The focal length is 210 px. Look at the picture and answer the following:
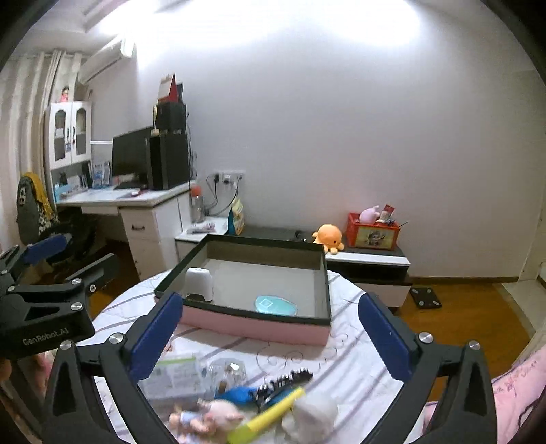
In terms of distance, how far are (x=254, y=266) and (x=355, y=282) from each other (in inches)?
33.11

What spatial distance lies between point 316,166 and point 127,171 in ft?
4.710

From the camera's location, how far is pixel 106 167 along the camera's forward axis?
155.2 cm

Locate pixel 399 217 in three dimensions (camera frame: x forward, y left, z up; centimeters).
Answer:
(129.6, -93.0, 12.2)

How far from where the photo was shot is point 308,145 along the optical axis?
123.9 centimetres

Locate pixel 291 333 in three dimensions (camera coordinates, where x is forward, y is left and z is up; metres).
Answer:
(0.268, -0.032, -0.137)

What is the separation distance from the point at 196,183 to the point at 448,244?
2.068m

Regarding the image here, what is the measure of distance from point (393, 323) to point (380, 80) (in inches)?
60.41

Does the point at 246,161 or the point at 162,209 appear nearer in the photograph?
the point at 162,209

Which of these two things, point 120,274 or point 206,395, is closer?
point 206,395

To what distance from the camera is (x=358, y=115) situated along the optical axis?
43.22 inches

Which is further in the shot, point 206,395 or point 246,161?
point 246,161

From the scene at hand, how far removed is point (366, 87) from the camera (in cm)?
100.5

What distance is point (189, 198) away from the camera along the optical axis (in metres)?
1.363

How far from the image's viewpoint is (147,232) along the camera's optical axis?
107.3 cm

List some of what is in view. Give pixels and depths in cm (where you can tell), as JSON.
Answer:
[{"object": "black comb", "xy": [286, 379], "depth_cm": 20.8}, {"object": "shallow pink box", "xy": [252, 322], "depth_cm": 27.2}, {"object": "doll", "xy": [204, 416]}, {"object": "yellow tube", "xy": [266, 416]}, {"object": "clear jar", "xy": [228, 370]}, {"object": "flat teal case", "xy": [276, 304], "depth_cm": 31.1}]

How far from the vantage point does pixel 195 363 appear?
19.1 cm

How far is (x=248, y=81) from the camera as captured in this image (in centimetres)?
112.3
